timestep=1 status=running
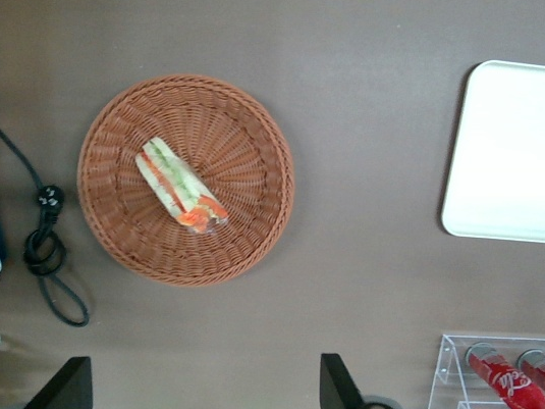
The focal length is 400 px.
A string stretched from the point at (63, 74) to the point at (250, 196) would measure 0.313 metres.
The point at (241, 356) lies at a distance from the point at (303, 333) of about 0.109 metres.
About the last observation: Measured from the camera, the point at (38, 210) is 0.576 metres away.
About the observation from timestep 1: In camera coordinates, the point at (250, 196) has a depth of 0.583 metres.
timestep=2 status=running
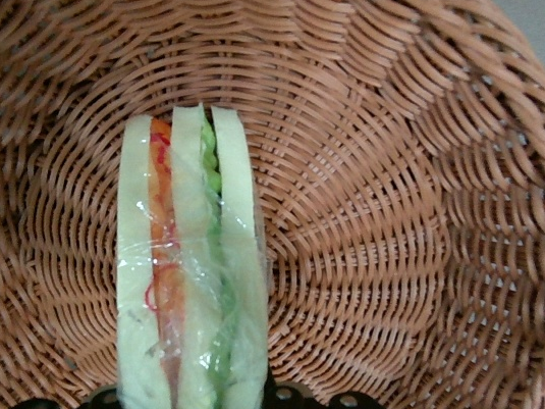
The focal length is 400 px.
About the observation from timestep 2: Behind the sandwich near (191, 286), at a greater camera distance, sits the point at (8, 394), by 0.072 metres.
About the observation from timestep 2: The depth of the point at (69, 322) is 0.213 metres.
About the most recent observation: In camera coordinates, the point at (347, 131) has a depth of 0.189 metres.
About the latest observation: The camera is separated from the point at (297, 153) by 0.195 metres.
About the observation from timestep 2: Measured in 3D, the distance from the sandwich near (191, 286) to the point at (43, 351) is 0.144 metres.
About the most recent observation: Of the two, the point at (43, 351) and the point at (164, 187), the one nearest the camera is the point at (164, 187).
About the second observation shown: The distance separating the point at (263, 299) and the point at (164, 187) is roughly 0.048 metres.
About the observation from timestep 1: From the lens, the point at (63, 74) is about 0.547 metres away.
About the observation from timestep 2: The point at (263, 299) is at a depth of 0.124 metres.
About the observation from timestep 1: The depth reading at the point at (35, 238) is 0.557 metres.
